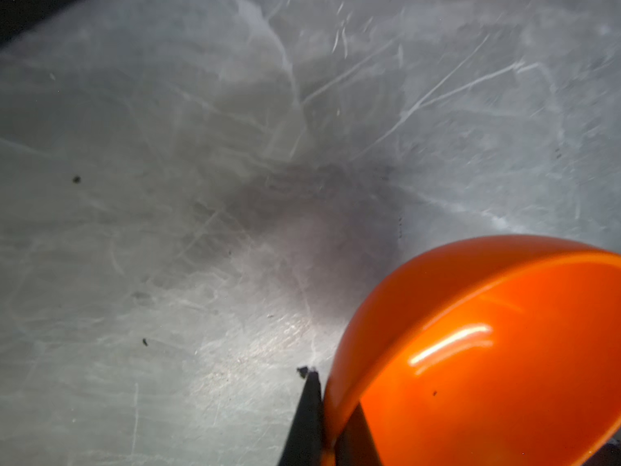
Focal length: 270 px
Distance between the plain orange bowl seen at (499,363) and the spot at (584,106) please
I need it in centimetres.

20

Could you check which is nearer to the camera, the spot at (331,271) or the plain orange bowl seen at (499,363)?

plain orange bowl seen at (499,363)

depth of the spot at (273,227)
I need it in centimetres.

15

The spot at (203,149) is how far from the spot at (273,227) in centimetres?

5

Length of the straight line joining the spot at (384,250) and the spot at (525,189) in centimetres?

12

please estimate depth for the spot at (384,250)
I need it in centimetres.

17

